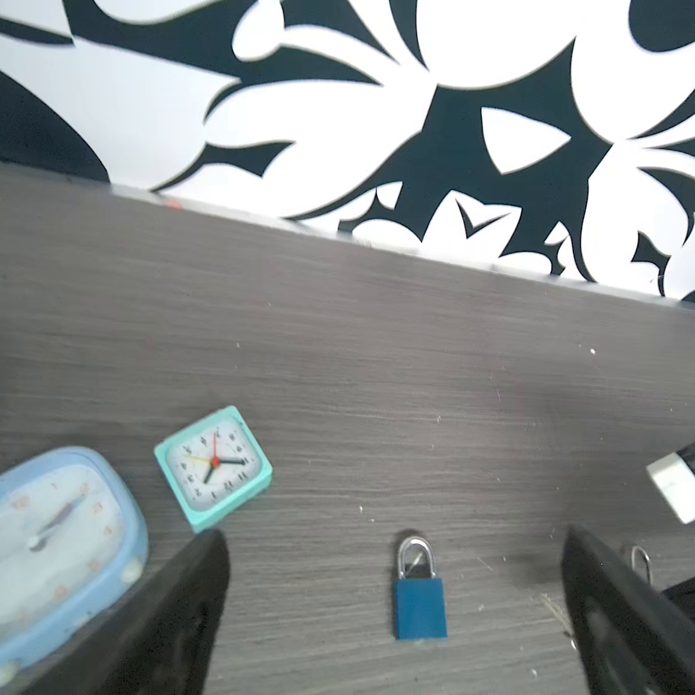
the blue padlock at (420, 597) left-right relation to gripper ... Right.
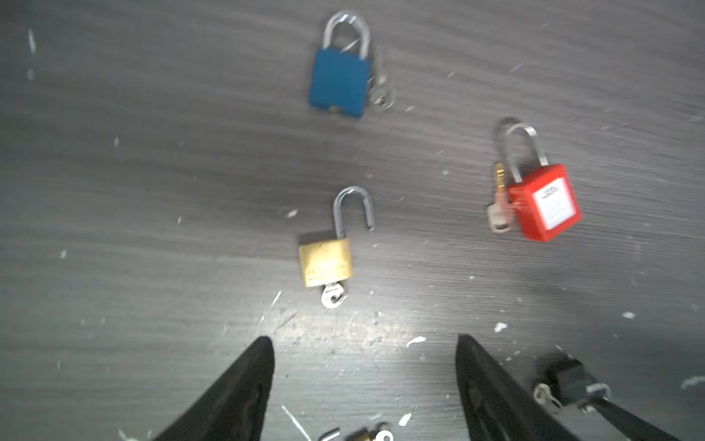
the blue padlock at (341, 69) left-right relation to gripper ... Left.
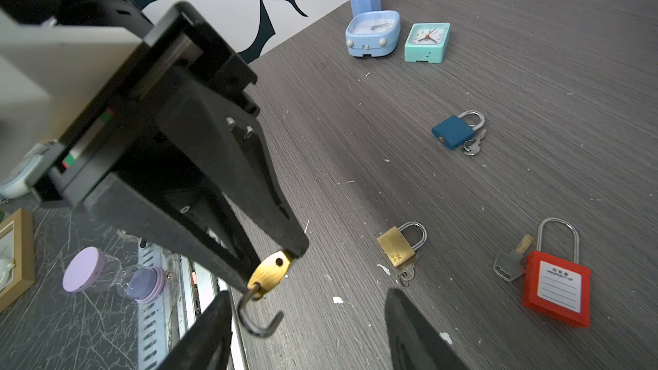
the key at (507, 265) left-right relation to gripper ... Right.
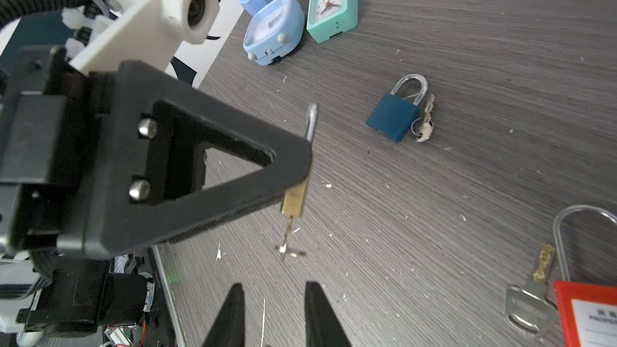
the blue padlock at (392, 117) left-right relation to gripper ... Right.
